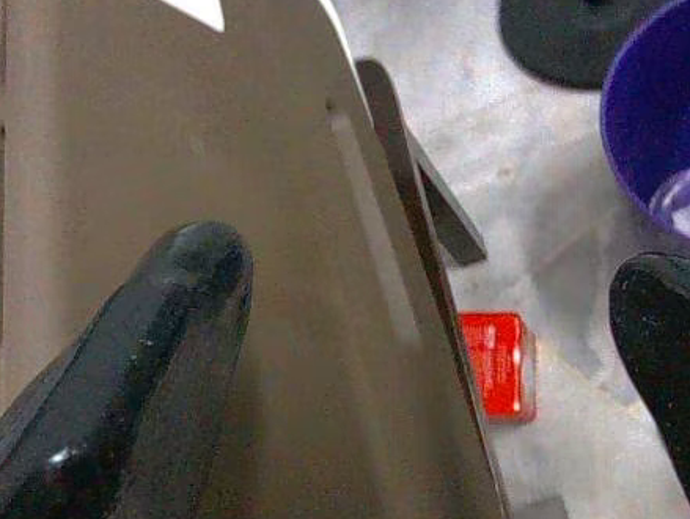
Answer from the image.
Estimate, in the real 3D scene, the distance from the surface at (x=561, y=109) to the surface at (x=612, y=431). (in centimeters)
42 cm
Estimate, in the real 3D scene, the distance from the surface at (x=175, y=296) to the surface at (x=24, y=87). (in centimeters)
14 cm
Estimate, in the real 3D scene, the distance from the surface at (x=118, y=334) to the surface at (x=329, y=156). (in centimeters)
23 cm
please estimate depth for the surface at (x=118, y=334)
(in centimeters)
7 cm
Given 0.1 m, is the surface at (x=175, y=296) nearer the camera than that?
Yep
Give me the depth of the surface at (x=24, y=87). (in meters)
0.18 m
